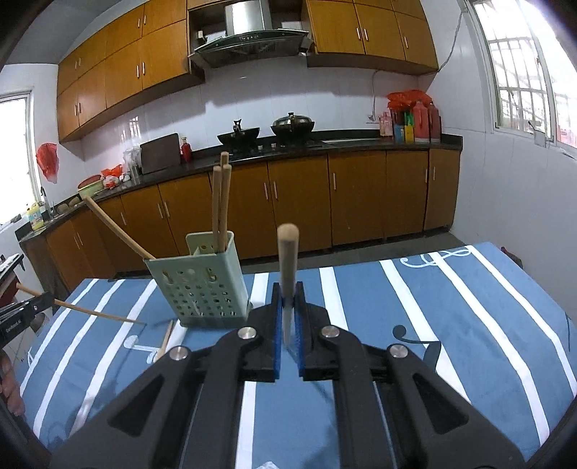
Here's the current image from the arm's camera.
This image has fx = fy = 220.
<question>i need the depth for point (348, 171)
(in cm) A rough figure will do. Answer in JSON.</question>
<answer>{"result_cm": 138}</answer>
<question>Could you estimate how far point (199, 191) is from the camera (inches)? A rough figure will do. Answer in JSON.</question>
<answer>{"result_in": 54}</answer>
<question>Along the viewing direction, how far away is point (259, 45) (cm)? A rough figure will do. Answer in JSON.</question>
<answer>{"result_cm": 117}</answer>
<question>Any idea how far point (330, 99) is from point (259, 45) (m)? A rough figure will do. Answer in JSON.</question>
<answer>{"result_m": 0.78}</answer>
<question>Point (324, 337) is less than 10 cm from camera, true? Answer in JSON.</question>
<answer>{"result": true}</answer>
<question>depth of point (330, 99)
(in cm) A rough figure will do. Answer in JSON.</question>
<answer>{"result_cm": 165}</answer>
